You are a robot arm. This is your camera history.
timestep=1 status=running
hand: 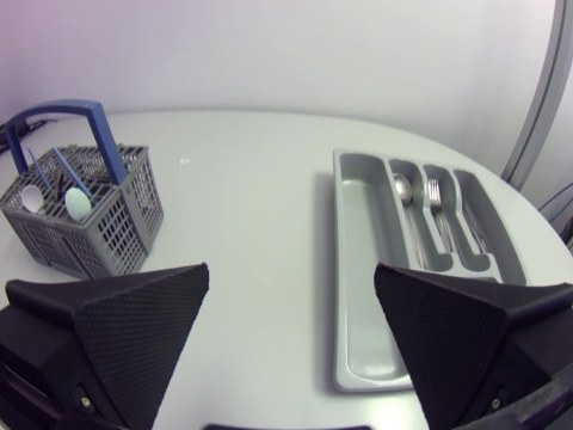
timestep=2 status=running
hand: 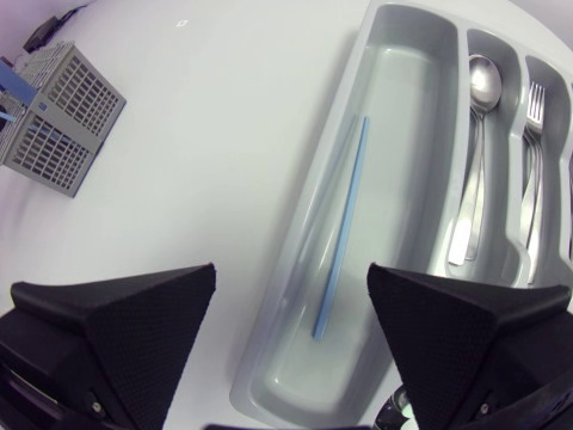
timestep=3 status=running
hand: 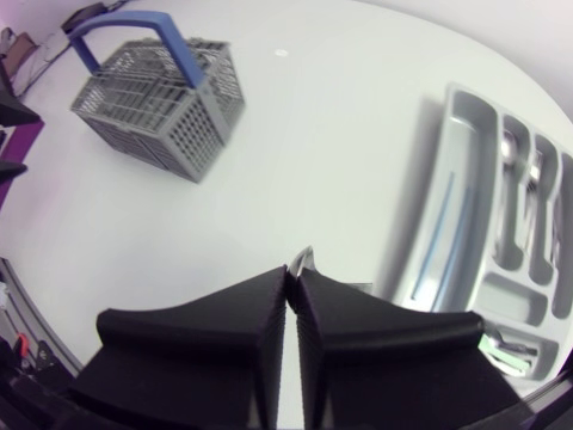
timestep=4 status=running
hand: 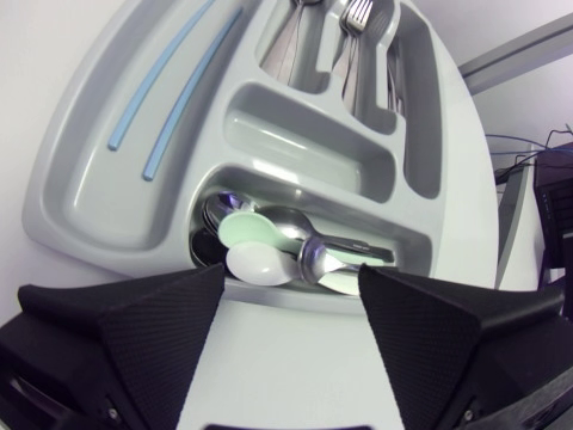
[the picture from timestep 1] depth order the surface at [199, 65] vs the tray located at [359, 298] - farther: The surface at [199, 65]
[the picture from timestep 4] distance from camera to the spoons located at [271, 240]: 160 millimeters
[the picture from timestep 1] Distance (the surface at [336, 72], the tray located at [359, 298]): 561 millimeters
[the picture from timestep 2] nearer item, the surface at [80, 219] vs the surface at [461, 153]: The surface at [461, 153]
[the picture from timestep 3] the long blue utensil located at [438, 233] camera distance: 293 millimeters
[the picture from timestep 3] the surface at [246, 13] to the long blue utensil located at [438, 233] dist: 578 millimeters
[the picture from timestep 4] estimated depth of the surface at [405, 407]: 68 millimeters
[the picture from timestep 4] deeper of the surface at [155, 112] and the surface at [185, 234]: The surface at [155, 112]
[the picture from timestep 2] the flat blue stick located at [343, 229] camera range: 192 millimeters
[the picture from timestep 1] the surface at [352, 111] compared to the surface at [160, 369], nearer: The surface at [160, 369]
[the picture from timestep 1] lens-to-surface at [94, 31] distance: 516 millimeters
